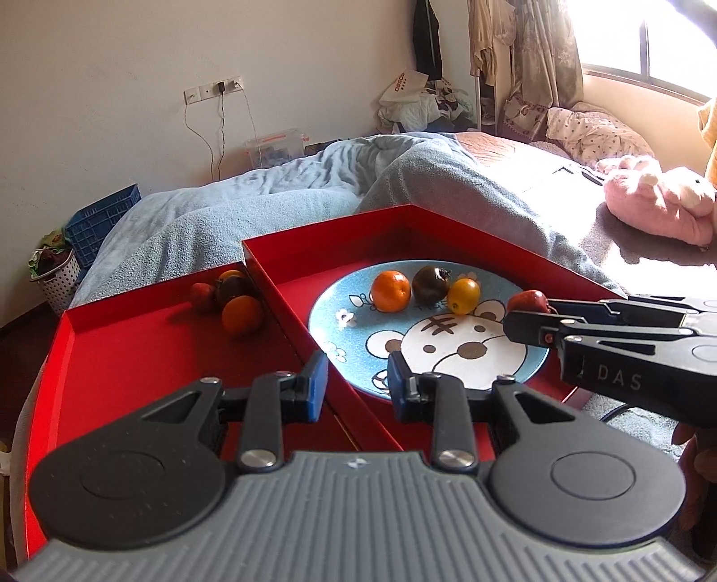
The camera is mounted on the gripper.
Which side of the frame, right or left, is free of the blue crate seen at 101,224?
[a] right
[b] left
a

If this photo were printed mirror-reversed across a two-page spread, which page would the blue crate seen at 101,224 be on, left or right?
[a] left
[b] right
b

Tap the dark tomato seen at 430,283 on its left side, camera view. Does the dark tomato seen at 430,283 end up closer or farther, relative to the red fruit seen at 203,297?
[a] closer
[b] farther
b

If this photo were mirrored horizontally, would the dark tomato seen at 430,283 appear to the right or left of the orange seen at 242,314?
[a] left
[b] right
a

